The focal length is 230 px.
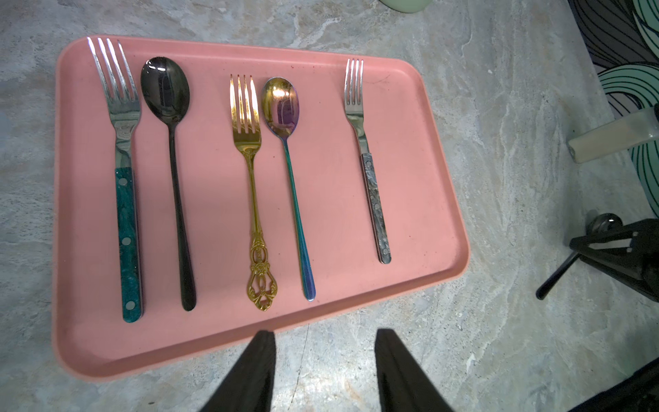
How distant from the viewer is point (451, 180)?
0.964ft

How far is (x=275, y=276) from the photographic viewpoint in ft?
0.705

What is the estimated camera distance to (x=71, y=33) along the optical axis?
0.700 feet

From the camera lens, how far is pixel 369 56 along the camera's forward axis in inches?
11.57

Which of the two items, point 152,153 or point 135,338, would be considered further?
point 152,153

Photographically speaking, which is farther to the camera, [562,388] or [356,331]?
[562,388]

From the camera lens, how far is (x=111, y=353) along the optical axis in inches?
6.76

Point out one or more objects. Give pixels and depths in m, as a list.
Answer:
- teal-handled fork [126,220]: 0.186 m
- gold fork [250,149]: 0.230 m
- black spoon [165,89]: 0.208 m
- pink tray [420,214]: 0.278 m
- grey-handled fork [371,185]: 0.258 m
- iridescent spoon [281,106]: 0.232 m

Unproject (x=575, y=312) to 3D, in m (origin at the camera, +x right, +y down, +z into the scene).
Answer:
(0.352, 0.138, 0.324)

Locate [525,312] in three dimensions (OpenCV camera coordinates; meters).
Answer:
(0.257, 0.127, 0.297)

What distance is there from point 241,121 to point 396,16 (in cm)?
28.7

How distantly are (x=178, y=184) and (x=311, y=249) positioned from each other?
0.133 meters

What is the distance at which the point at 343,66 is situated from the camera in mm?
291

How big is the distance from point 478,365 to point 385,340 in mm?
262

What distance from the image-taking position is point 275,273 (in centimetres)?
21.6

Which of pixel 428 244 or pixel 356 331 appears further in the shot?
pixel 428 244

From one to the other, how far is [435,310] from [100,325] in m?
0.306

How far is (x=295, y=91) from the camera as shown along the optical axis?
0.245m
